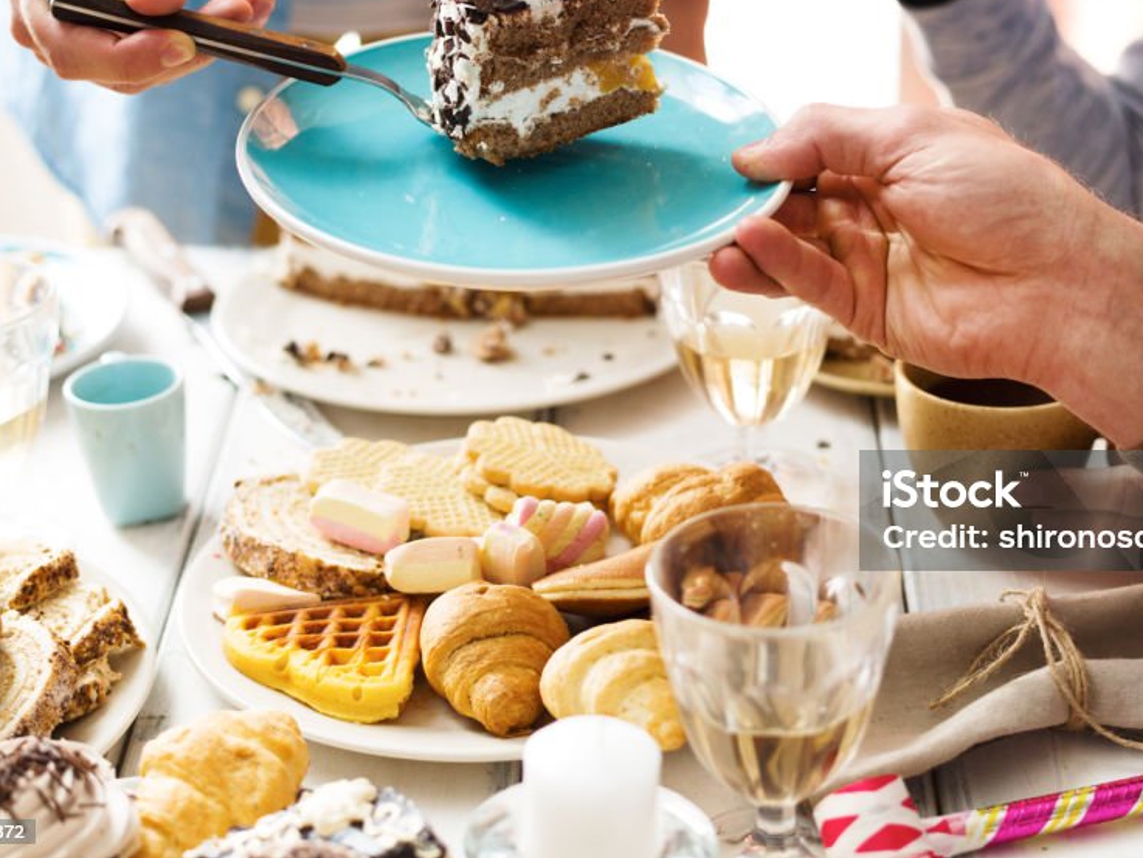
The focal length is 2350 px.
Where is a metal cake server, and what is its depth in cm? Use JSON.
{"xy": [230, 42], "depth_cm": 90.2}
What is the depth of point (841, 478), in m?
1.00
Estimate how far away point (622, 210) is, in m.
0.88
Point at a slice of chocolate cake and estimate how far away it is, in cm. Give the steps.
Location: (540, 47)
Endpoints: (431, 72), (663, 20)
Size in the image = sqrt((663 - 431)^2 + (72 - 20)^2) = 238 px
Real size ≈ 9.3 cm
Depth = focal length * real size / size in the image = 2350 * 9.3 / 238 = 91.8 cm
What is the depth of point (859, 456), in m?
1.02
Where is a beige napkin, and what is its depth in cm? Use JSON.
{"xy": [1128, 663], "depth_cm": 85.3}
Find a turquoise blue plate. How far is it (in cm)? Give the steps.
Location: (512, 204)
Endpoints: (241, 171), (783, 194)
Size in the image = sqrt((783 - 241)^2 + (194 - 171)^2) = 542 px
Real size ≈ 20.5 cm
Depth = focal length * real size / size in the image = 2350 * 20.5 / 542 = 88.9 cm
